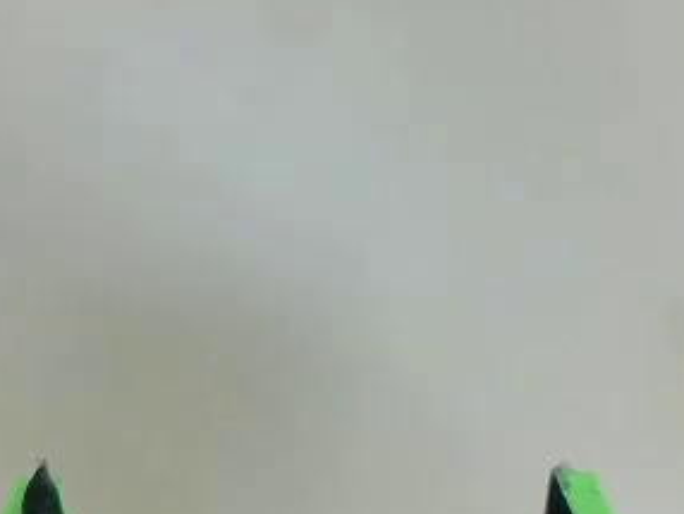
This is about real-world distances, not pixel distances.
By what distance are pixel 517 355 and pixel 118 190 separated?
0.612 feet

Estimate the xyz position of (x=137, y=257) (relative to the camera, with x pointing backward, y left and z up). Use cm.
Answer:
(-33.1, 7.9, 0.0)

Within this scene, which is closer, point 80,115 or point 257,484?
point 80,115

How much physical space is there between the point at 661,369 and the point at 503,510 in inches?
4.06

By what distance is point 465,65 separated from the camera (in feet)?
1.169

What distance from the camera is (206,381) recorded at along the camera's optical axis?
34.4cm

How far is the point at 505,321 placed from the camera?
0.377 m

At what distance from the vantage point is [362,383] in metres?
0.362

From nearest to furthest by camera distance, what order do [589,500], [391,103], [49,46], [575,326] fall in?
1. [589,500]
2. [49,46]
3. [391,103]
4. [575,326]

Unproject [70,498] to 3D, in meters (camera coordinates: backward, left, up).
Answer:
(-0.334, 0.110, -0.100)

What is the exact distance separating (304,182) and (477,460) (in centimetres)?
14.8

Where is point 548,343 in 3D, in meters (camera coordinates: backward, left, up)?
(-0.384, -0.094, -0.039)

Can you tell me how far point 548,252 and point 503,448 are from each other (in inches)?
3.58

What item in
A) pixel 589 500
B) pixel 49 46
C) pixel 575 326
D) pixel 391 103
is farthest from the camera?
pixel 575 326

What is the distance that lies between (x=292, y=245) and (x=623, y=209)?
155 mm

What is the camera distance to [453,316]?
0.369m

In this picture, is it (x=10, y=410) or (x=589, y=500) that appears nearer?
(x=589, y=500)

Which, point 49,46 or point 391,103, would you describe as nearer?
point 49,46

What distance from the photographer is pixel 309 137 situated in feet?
1.126

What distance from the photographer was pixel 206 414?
1.135 feet

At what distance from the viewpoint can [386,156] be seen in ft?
1.157

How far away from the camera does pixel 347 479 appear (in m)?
0.366

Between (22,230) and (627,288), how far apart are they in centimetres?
26.8
